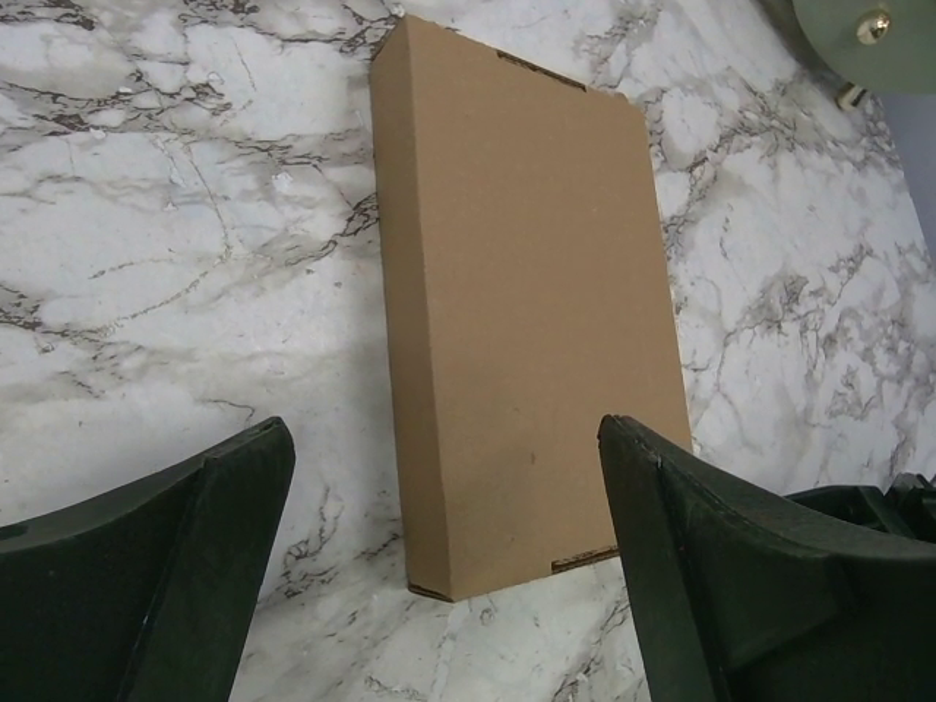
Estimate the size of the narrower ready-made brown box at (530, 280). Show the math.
Physical span ≈ 19.7 cm
Opposite edges: (514, 57), (552, 570)
Span in the image = √((552 − 514)² + (570 − 57)²) = 514 px
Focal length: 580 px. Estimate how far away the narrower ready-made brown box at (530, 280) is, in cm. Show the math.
Depth = focal length × physical span / span in the image = 580 × 19.7 / 514 = 22.2 cm
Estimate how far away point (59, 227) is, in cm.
15.9
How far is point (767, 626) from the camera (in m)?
0.068
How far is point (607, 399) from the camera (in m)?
0.226
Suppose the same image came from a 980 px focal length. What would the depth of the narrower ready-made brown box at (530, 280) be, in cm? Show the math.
Depth = focal length × physical span / span in the image = 980 × 19.7 / 514 = 37.6 cm
